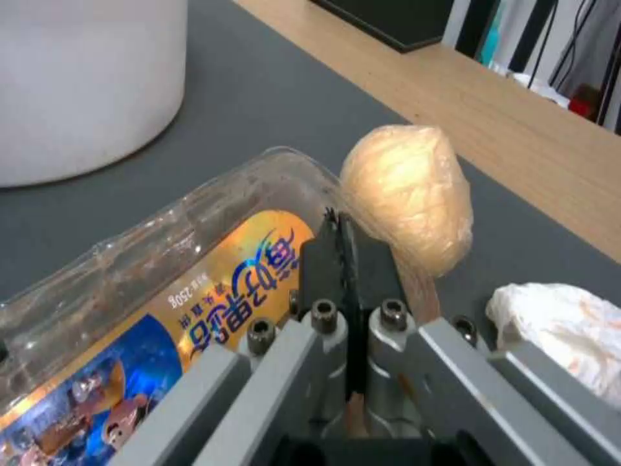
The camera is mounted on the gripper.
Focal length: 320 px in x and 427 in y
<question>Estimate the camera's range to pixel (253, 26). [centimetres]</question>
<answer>40.1 cm from the camera.</answer>
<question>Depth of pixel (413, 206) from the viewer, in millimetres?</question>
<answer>Close to 163 mm.</answer>
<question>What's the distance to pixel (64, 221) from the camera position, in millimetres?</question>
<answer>It's about 179 mm away.</answer>
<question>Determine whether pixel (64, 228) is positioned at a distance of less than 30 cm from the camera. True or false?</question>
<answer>true</answer>
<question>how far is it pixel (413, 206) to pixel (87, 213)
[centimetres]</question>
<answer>Roughly 18.6 cm in a straight line.</answer>
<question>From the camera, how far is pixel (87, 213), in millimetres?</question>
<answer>Maybe 185 mm.</answer>
